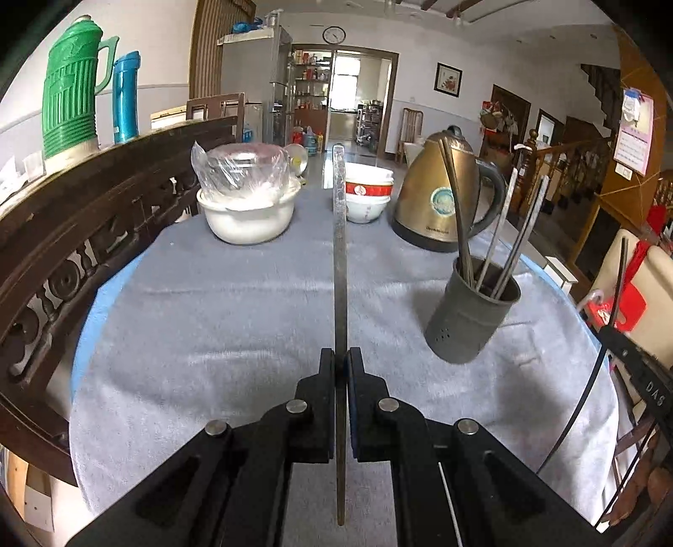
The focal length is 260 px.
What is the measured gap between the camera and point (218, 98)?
1.076 meters

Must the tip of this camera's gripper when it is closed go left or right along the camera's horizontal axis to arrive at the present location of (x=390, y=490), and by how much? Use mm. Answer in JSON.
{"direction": "right", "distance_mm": 45}

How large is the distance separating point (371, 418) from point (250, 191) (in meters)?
0.357

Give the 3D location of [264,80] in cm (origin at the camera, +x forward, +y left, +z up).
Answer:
(193.6, 73.2, 214.1)

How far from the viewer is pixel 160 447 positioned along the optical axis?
0.520ft

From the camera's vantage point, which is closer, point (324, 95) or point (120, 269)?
point (120, 269)

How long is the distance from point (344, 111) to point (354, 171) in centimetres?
450.8

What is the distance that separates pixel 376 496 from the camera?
0.157m

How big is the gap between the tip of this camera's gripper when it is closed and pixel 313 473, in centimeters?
12.3

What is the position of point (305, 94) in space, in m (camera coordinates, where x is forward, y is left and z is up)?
(3.473, 0.520, 3.319)

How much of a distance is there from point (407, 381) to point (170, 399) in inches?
9.48

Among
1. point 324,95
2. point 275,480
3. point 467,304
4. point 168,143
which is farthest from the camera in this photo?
point 324,95

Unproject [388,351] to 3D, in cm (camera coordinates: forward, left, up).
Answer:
(27.6, -5.8, -6.9)

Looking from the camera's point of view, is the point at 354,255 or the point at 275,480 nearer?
the point at 275,480

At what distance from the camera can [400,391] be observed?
0.238m

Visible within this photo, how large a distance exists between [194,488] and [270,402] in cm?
18.9

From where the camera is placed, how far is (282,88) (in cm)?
227.4

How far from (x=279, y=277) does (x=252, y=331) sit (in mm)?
103

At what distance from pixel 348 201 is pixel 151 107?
6.216 ft

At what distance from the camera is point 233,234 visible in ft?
1.286

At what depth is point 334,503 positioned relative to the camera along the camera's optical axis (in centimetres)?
15.1

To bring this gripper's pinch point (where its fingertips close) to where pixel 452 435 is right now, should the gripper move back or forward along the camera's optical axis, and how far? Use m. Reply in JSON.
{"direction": "back", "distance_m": 0.069}

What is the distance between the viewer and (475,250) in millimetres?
489

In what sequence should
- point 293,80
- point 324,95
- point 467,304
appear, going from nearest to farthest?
point 467,304, point 293,80, point 324,95

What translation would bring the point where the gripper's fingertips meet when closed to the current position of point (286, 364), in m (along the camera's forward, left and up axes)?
(0.121, 0.050, -0.042)

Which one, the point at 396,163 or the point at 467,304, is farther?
the point at 396,163

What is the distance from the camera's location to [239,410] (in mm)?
205
